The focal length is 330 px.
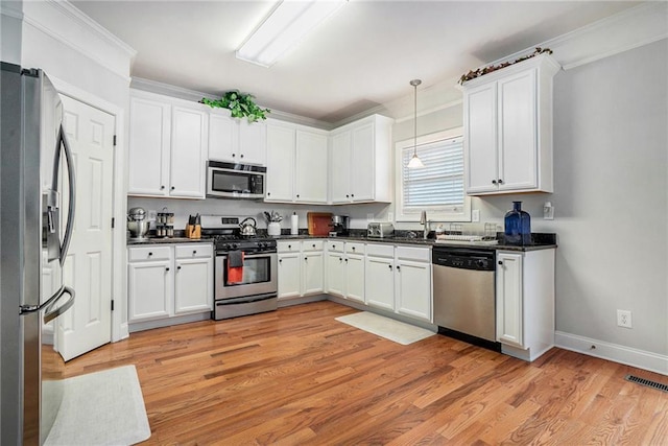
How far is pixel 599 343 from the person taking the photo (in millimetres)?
2748

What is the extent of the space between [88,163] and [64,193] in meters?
0.71

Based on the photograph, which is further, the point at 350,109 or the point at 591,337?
the point at 350,109

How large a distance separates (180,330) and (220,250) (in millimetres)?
928

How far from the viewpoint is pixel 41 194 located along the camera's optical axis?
4.79 ft

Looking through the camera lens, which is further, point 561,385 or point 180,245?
point 180,245

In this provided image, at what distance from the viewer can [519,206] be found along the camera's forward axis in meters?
3.00

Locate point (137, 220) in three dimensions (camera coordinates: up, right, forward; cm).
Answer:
(2, -213, 362)

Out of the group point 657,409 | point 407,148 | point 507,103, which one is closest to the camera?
point 657,409

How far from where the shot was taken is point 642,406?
2.00m

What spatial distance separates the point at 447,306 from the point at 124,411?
2.61 m

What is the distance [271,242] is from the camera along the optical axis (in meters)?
4.22

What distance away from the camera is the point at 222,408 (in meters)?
1.98

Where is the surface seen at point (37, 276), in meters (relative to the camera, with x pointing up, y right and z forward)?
(-0.23, -1.29, 1.45)

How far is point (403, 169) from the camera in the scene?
4488mm

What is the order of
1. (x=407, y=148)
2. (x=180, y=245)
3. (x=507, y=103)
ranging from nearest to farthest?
(x=507, y=103) < (x=180, y=245) < (x=407, y=148)

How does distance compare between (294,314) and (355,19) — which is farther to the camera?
(294,314)

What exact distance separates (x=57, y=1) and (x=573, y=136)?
13.8ft

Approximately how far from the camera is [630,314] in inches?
103

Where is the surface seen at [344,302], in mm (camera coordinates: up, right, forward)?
(-1077, 149, 4531)

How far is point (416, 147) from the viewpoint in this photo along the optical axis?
4.29 meters

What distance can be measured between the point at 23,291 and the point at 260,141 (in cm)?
340

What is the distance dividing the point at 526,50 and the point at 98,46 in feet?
12.6
